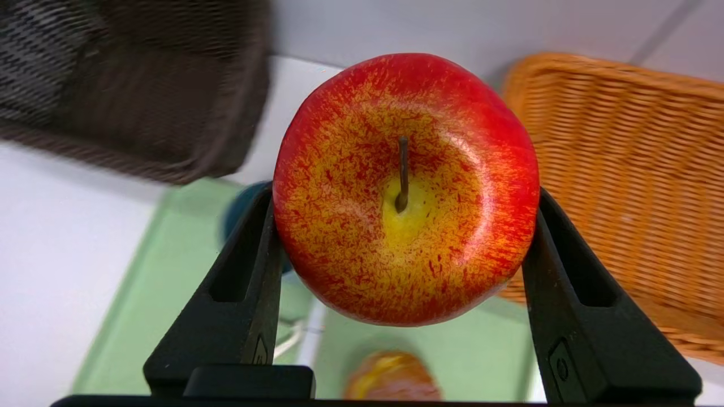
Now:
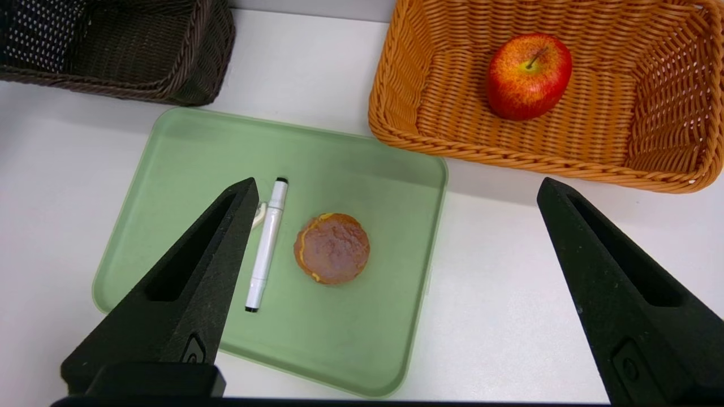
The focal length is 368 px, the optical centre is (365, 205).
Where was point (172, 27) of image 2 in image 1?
[196, 69]
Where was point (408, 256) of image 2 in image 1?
out of view
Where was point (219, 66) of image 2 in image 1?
[252, 129]
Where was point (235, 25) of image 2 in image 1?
[271, 77]
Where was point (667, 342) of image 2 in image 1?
on the gripper
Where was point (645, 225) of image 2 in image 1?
out of view
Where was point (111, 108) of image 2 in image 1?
hidden
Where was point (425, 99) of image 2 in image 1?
hidden
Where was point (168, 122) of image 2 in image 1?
[182, 189]
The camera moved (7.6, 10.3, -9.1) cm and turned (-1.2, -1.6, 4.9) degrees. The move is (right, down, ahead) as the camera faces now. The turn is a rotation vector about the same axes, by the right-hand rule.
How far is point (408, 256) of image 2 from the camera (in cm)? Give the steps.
In image 1: out of view, so can't triangulate
Depth by eye ≈ 39.7 cm
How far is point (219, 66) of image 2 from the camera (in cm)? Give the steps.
In image 1: (252, 129)
Lens distortion: small
Corrected for the turn = (252, 129) rotated by (1.2, 1.6, -4.9) degrees = (256, 131)
Disparity in y = 131 - 66 = 65 px
Pixels from centre = 131 - 205 = -74 px
Depth = (focal length * move down - pixels from centre * move ahead) / disparity = (368 * 10.3 - (-74) * (-9.1)) / 65 = (3790.4 - 673.4) / 65 = 3117 / 65 = 48.0 cm
